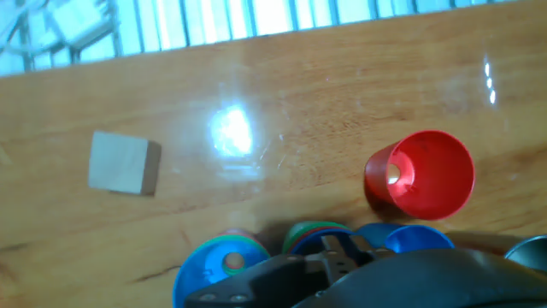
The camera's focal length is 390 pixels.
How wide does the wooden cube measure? 2.4 inches
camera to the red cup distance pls 15.1 inches
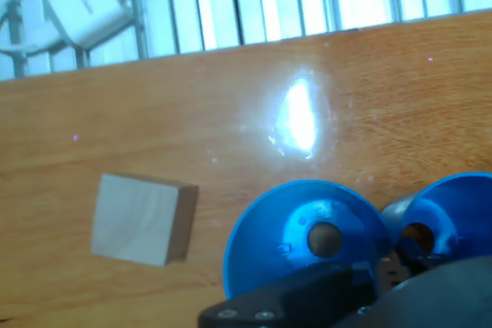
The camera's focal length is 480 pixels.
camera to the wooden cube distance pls 11.4 inches
